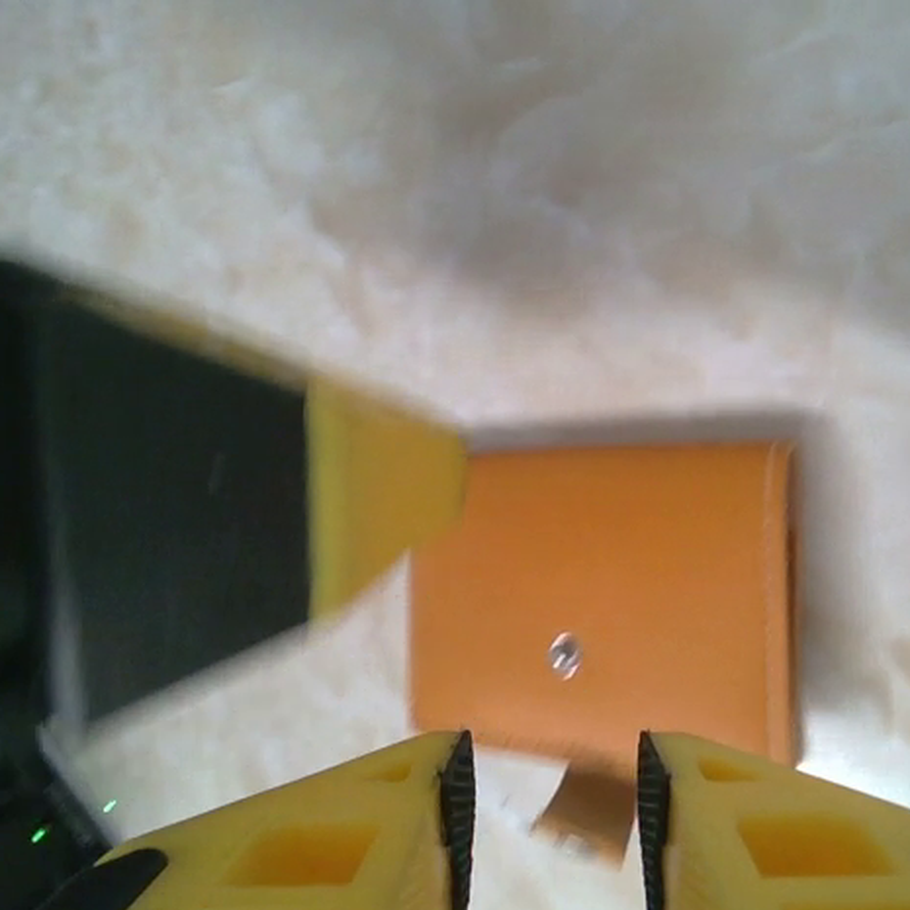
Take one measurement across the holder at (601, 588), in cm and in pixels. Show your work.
Real span ≈ 9.2 cm
Edge pixels: (598, 447), (605, 860)
Apparent span = √((605 - 598)² + (860 - 447)²) = 413 px
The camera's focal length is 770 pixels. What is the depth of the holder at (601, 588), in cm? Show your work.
Depth = focal length · real span / apparent span = 770 · 9.2 / 413 = 17.2 cm
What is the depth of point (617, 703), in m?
0.178
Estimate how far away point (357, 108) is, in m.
0.239
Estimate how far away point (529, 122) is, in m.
0.204
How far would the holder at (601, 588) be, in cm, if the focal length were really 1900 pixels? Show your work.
Depth = focal length · real span / apparent span = 1900 · 9.2 / 413 = 42.3 cm
